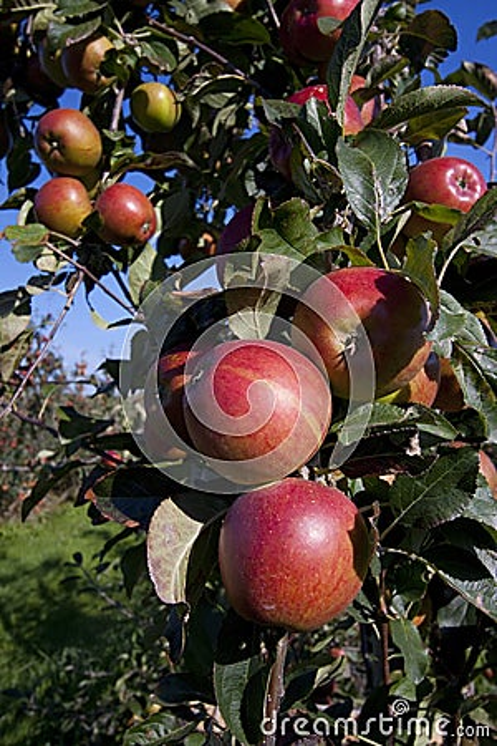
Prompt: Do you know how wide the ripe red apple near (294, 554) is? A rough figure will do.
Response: 74mm

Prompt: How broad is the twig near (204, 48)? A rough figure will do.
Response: 5mm

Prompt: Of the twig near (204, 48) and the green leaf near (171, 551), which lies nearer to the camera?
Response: The green leaf

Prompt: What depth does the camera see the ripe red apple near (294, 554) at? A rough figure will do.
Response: 499mm

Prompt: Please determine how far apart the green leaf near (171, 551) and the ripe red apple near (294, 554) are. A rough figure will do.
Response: 62mm

